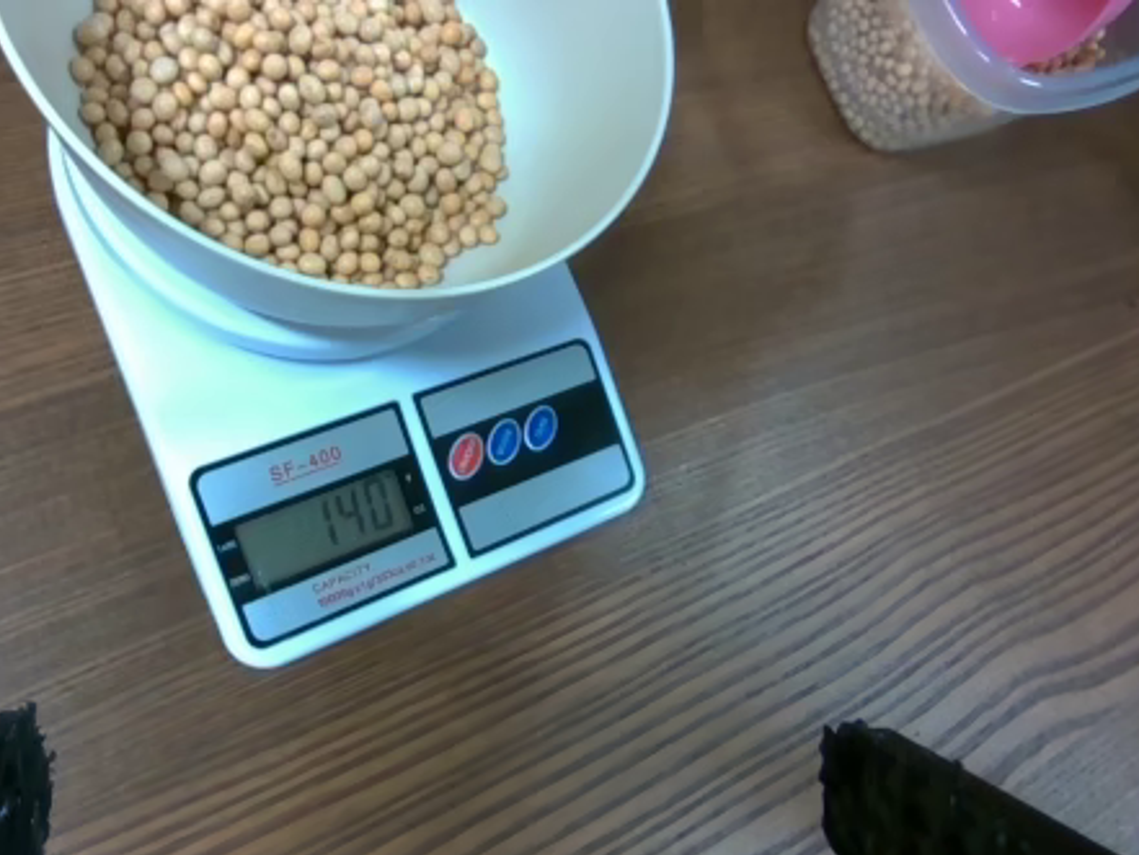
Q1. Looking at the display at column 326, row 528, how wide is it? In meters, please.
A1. Just about 0.020m.

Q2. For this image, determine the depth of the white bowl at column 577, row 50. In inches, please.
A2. Approximately 9.9in.

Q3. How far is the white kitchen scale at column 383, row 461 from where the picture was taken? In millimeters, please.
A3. The white kitchen scale at column 383, row 461 sits about 262mm away.

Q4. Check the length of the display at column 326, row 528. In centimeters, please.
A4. 5.1cm, roughly.

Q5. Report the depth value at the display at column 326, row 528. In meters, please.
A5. Looks like 0.254m.

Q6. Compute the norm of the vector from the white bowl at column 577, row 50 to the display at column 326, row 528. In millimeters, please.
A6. roughly 163mm

